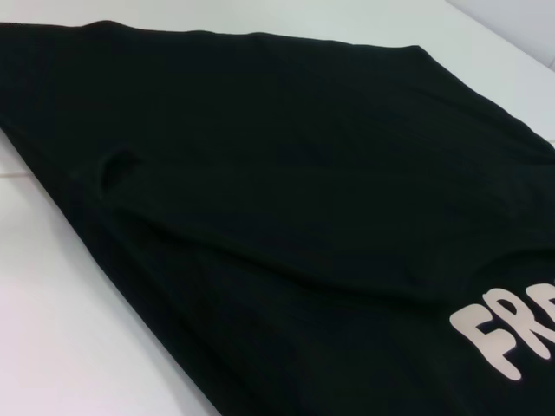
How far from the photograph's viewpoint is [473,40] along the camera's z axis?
0.81 metres

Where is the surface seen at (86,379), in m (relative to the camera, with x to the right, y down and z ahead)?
(-0.070, 0.064, 0.202)

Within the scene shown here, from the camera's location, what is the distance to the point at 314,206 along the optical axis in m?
0.33

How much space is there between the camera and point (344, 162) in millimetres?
395

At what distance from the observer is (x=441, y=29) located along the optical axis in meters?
0.79

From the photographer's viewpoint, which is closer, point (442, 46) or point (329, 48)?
point (329, 48)

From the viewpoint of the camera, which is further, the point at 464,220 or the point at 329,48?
the point at 329,48

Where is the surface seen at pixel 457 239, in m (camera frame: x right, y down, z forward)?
(0.125, 0.019, 0.357)

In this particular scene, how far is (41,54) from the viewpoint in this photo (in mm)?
370

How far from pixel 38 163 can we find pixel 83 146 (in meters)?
0.03

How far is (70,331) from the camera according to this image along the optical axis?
0.21 meters

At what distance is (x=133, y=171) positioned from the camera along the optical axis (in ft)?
0.98

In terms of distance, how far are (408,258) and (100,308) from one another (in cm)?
18.2

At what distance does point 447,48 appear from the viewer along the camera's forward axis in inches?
28.75

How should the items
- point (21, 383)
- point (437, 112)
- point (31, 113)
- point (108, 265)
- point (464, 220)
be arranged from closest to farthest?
1. point (21, 383)
2. point (108, 265)
3. point (31, 113)
4. point (464, 220)
5. point (437, 112)

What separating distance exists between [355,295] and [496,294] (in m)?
0.10

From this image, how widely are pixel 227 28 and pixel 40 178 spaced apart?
1.007 ft

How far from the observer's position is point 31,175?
0.28m

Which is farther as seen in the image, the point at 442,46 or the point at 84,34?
the point at 442,46

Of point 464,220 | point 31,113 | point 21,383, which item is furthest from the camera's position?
point 464,220

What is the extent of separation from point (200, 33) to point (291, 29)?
135mm

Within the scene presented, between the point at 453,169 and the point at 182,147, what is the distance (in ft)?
0.75

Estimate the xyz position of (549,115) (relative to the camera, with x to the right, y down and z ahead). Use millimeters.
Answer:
(340, -117, 653)
